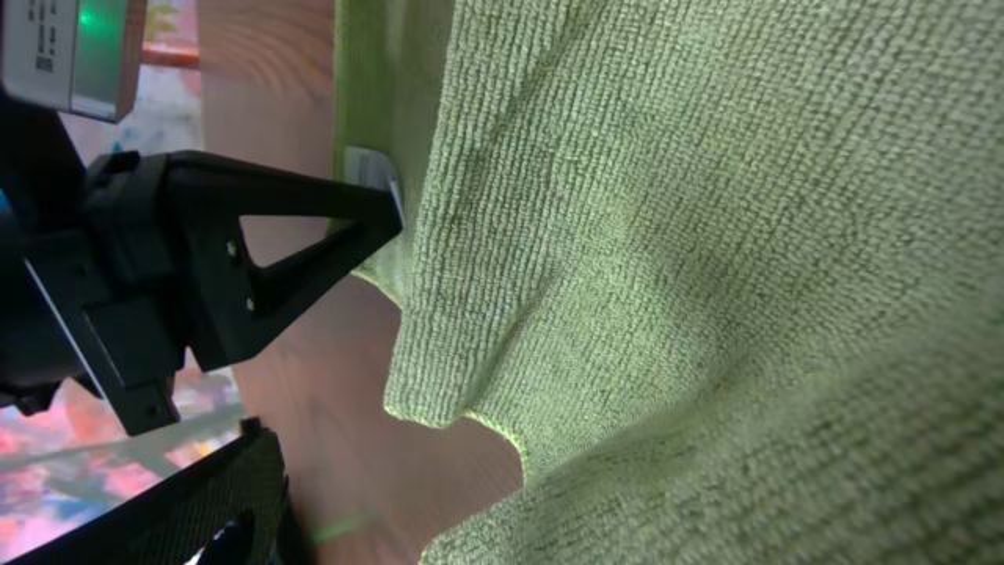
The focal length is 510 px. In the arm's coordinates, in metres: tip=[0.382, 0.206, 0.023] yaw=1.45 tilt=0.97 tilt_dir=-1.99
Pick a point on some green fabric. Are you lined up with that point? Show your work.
Green fabric: at (692, 272)
Going straight down, the gripper lands at: (634, 414)
Offset right in the picture ≈ 0.012 m
Offset up in the picture ≈ 0.036 m
Picture right, in the arm's axes = (cos(yaw), sin(yaw)) = (cos(1.45), sin(1.45)) = (0.121, 0.993)
Picture up, in the arm's axes = (-sin(yaw), cos(yaw)) = (-0.993, 0.121)
Move = offset right × picture right + offset up × picture up = 0.012 × (0.121, 0.993) + 0.036 × (-0.993, 0.121) = (-0.034, 0.016) m
Goal = tip + move = (0.382, 0.206) + (-0.034, 0.016) = (0.348, 0.222) m
Length of the move = √((-0.034)² + 0.016²) = 0.038 m
Lined up (within 0.02 m)? 0.038 ≥ 0.02, so no
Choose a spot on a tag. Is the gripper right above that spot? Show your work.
Tag: at (371, 173)
Going straight down, the gripper lands at: (634, 414)
Offset right in the picture ≈ -0.125 m
Offset up in the picture ≈ 0.056 m
Picture right, in the arm's axes = (cos(yaw), sin(yaw)) = (cos(1.45), sin(1.45)) = (0.121, 0.993)
Picture up, in the arm's axes = (-sin(yaw), cos(yaw)) = (-0.993, 0.121)
Move = offset right × picture right + offset up × picture up = -0.125 × (0.121, 0.993) + 0.056 × (-0.993, 0.121) = (-0.071, -0.117) m
Goal = tip + move = (0.382, 0.206) + (-0.071, -0.117) = (0.311, 0.089) m
Length of the move = √((-0.071)² + (-0.117)²) = 0.137 m
Lined up (within 0.02 m)? 0.137 ≥ 0.02, so no
